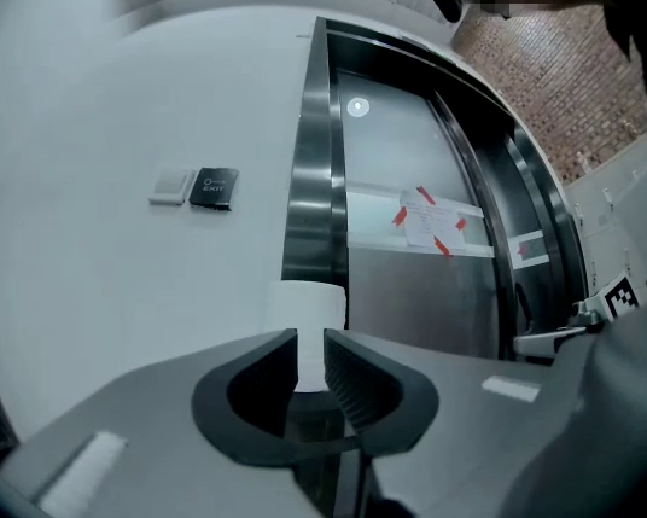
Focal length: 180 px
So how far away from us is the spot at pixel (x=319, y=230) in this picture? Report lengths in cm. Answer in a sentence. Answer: In this image, the depth of the spot at pixel (x=319, y=230) is roughly 28.3 cm.
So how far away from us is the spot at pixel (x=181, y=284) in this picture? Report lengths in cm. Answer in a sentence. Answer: In this image, the depth of the spot at pixel (x=181, y=284) is roughly 26.3 cm.
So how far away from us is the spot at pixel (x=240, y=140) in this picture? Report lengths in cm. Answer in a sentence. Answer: In this image, the depth of the spot at pixel (x=240, y=140) is roughly 33.9 cm.
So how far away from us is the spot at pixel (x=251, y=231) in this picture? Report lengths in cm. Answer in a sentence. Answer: In this image, the depth of the spot at pixel (x=251, y=231) is roughly 30.9 cm.
